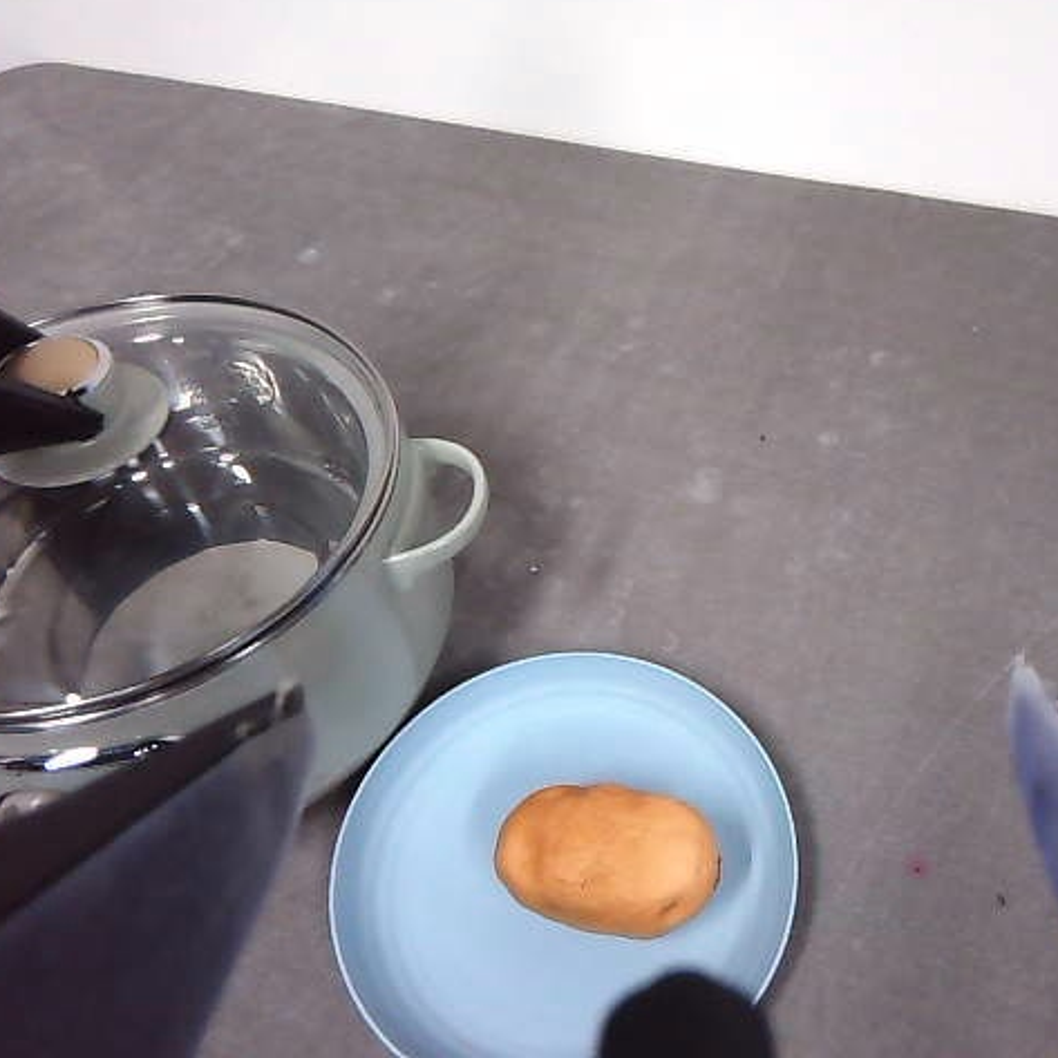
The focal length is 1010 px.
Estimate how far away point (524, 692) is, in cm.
49.7
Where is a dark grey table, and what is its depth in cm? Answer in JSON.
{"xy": [875, 432], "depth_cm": 62.4}
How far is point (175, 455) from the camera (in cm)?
52.2
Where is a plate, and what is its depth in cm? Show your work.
Position in the image: (452, 835)
Edges: (334, 855), (797, 855)
Size in pixels = 797 - 334 = 463 px
Actual size ≈ 20.1 cm
Depth = focal length · actual size / size in pixels = 1010 · 20.1 / 463 = 43.8 cm
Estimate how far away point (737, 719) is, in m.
0.47
